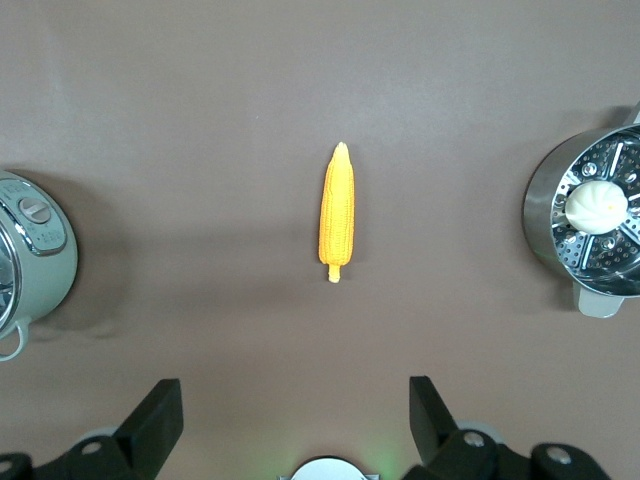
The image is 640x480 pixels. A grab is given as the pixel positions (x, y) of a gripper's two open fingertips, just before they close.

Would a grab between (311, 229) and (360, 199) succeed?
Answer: Yes

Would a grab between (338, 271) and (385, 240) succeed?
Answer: No

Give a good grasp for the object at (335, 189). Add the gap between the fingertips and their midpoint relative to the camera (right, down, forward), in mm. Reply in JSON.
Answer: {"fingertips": [[314, 213], [359, 214]], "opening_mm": 67, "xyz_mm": [22, -41, 580]}

